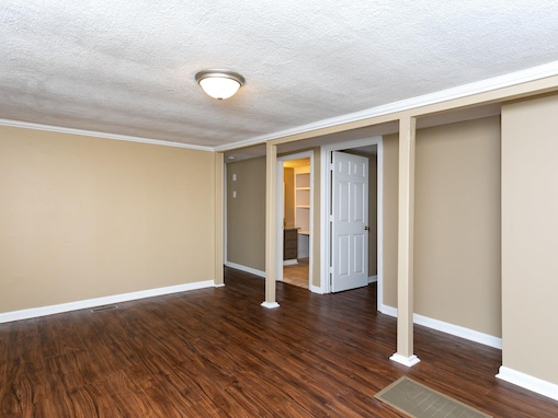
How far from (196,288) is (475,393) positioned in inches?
154

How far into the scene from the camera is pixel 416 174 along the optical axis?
401cm

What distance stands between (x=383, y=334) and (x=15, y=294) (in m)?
4.21

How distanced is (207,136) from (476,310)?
147 inches

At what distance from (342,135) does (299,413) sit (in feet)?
10.1

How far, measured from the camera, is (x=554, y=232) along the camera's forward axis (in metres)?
2.57

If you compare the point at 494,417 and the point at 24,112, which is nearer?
the point at 494,417

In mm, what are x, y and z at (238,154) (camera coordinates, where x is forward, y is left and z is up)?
(6144, 763, 1000)

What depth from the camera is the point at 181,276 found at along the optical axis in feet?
16.8

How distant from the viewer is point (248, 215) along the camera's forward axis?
6.64 meters

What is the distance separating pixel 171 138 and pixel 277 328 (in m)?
2.94

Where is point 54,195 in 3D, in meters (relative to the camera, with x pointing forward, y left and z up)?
(3.97, 2.80, 0.17)

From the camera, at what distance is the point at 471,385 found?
2.65 meters

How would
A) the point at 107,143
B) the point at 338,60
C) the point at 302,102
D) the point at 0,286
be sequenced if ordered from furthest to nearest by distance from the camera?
the point at 107,143 > the point at 0,286 > the point at 302,102 > the point at 338,60

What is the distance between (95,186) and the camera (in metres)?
4.28

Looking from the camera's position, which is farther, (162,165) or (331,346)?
(162,165)

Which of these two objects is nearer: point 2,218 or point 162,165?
point 2,218

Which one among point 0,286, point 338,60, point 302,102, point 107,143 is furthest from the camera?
point 107,143

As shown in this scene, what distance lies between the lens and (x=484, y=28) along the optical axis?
1837 millimetres

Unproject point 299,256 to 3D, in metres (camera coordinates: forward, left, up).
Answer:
(8.42, -0.50, -1.20)

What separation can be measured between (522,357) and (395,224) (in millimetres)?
1901

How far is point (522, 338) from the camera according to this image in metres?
2.70

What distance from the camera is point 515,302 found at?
8.98 feet
